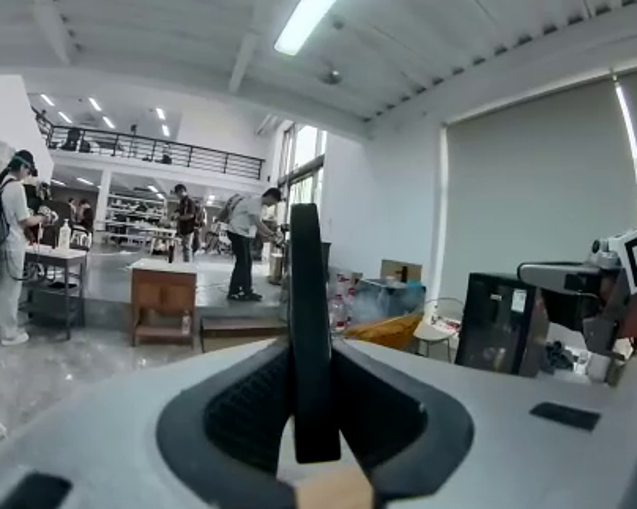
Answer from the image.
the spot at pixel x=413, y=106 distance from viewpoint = 7.8 feet
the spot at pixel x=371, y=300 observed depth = 7.4 feet
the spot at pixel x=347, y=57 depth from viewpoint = 5.9 feet
